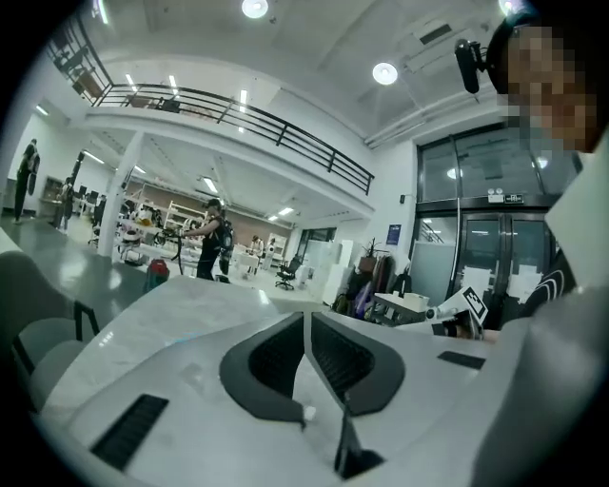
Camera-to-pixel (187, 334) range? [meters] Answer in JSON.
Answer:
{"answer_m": 0.35}
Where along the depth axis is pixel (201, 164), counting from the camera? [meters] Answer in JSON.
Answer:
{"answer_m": 2.76}
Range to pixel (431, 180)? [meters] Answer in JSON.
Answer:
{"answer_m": 2.46}
